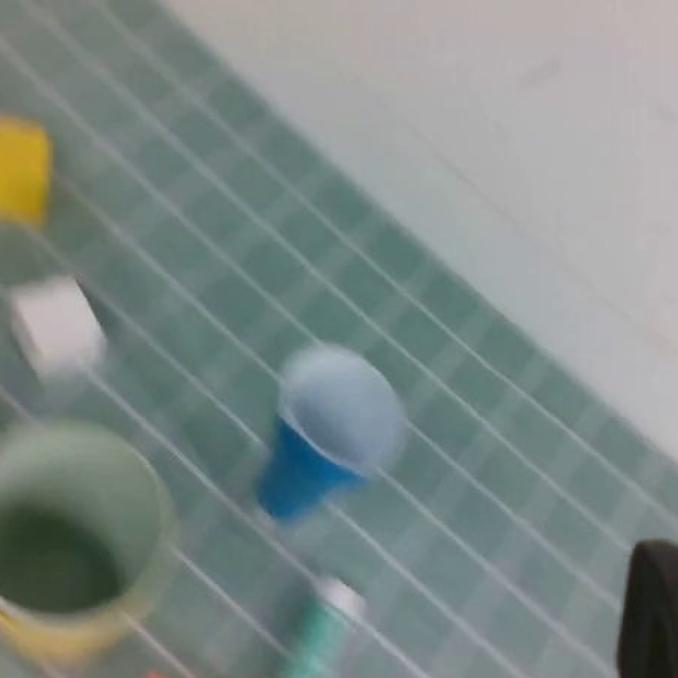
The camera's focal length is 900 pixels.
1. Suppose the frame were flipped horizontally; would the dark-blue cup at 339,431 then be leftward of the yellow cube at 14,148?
yes
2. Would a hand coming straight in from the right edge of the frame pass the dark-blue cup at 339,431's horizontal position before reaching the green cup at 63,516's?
yes
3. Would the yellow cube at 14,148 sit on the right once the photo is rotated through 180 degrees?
yes
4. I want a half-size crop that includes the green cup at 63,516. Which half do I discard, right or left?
right
